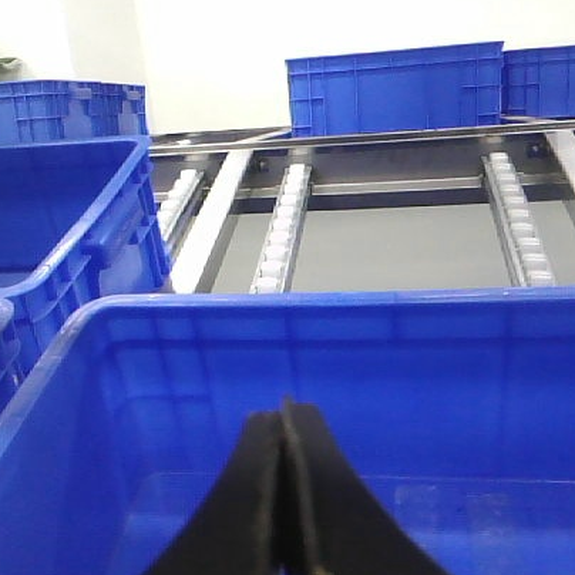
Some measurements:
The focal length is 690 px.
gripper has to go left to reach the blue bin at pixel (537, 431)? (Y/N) N
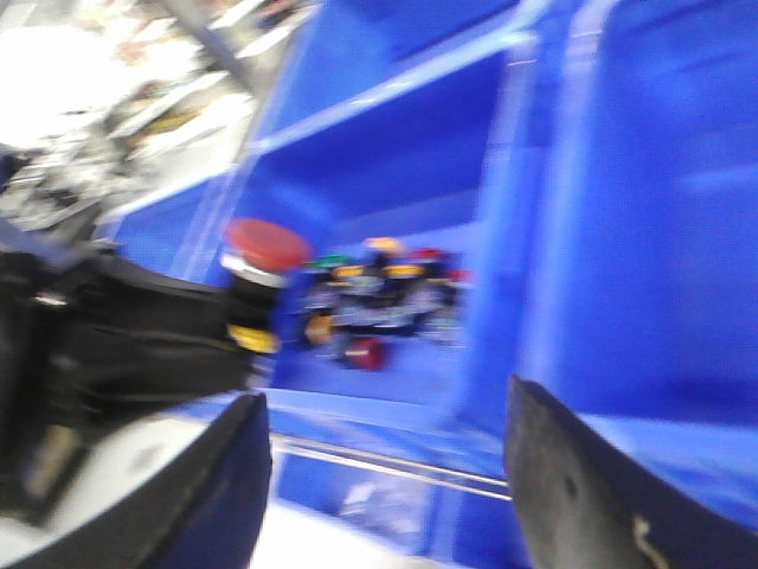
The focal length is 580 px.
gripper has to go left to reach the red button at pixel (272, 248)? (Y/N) Y
